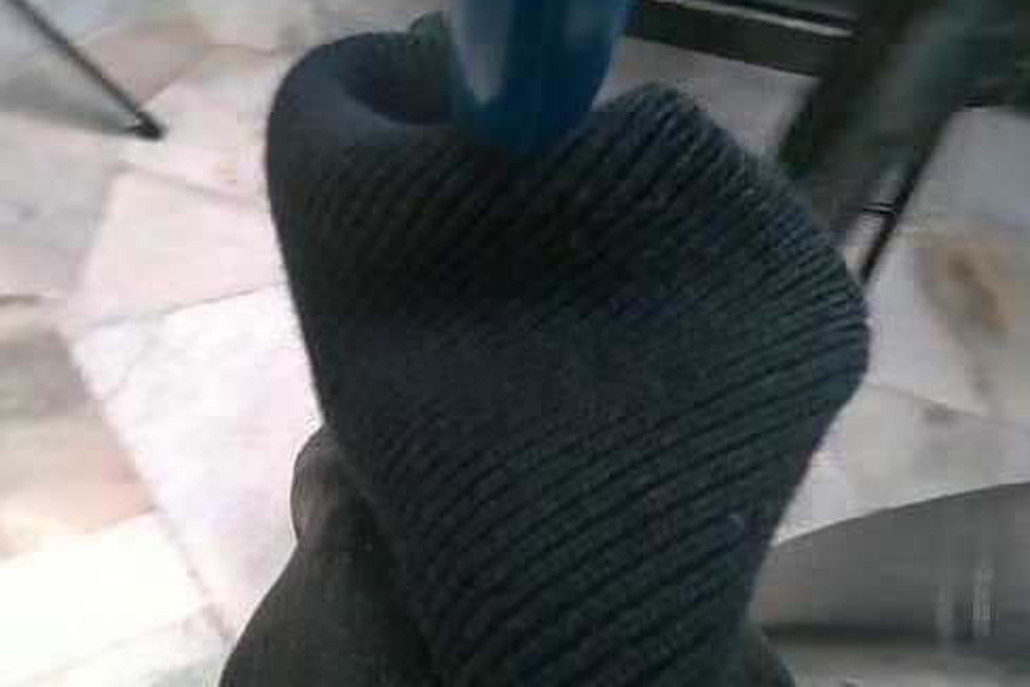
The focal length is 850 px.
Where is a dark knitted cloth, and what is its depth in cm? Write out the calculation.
Position in the image: (586, 351)
Endpoints: (378, 516), (848, 392)
Span in the image = sqrt((848 - 378)^2 + (516 - 392)^2) = 486 px
Actual span ≈ 3.4 cm
Distance from the camera = focal length * actual span / span in the image = 850 * 3.4 / 486 = 5.9 cm
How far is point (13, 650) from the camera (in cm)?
74.3
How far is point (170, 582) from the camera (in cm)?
78.2
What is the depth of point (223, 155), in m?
0.994
